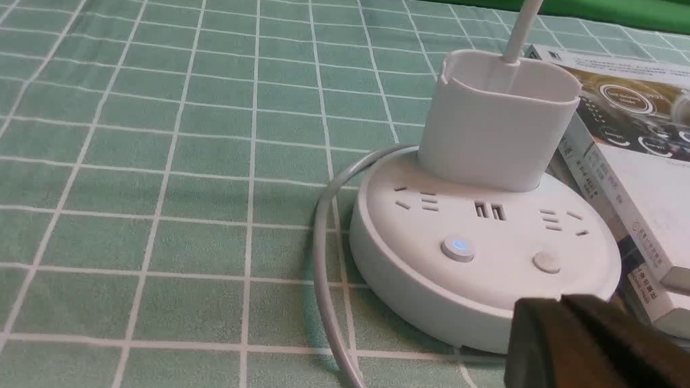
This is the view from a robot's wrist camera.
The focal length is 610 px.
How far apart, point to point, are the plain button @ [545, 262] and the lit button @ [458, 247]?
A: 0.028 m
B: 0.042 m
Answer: B
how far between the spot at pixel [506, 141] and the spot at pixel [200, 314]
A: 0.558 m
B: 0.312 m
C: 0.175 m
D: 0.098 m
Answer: C
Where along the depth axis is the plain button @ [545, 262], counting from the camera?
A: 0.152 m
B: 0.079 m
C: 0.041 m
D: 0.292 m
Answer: D
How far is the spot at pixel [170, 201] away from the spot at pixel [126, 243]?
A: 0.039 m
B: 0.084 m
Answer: A
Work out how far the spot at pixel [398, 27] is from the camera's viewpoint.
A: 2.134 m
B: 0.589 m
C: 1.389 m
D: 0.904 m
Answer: B
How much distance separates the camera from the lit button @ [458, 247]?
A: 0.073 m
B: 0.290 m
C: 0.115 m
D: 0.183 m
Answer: B
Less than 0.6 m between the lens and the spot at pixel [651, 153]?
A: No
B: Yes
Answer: B
